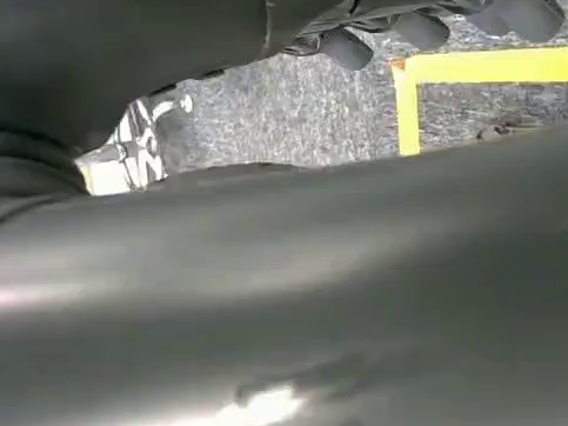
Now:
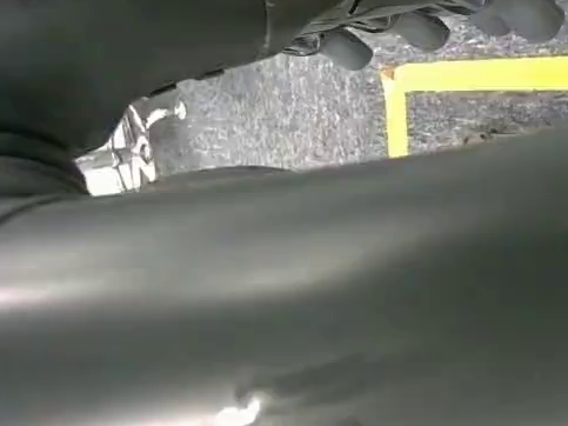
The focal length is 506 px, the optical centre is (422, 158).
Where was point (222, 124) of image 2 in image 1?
[229, 116]
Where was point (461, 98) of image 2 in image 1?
[474, 90]
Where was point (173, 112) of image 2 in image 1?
[179, 105]
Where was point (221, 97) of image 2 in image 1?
[227, 89]
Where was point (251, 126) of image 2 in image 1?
[258, 119]
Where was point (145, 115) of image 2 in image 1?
[151, 108]
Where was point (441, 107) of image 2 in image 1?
[453, 99]
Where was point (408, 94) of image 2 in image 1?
[420, 86]
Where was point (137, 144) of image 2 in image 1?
[143, 137]
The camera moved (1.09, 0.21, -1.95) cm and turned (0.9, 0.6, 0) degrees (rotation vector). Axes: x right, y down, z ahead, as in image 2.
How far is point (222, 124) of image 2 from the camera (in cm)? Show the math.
Match in image 1: (229, 116)
Lens distortion: small
Without the rotation = (229, 116) rotated by (-0.9, -0.6, 0) degrees = (223, 124)
Disparity in x = 223 − 222 = 1 px, too small to triangulate
Estimated depth ≈ 124.2 cm
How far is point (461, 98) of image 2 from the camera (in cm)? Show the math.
Match in image 1: (474, 90)
Lens distortion: small
Without the rotation = (474, 90) rotated by (-0.9, -0.6, 0) degrees = (469, 98)
Disparity in x = 469 − 461 = 8 px, too small to triangulate
Estimated depth ≈ 78.4 cm
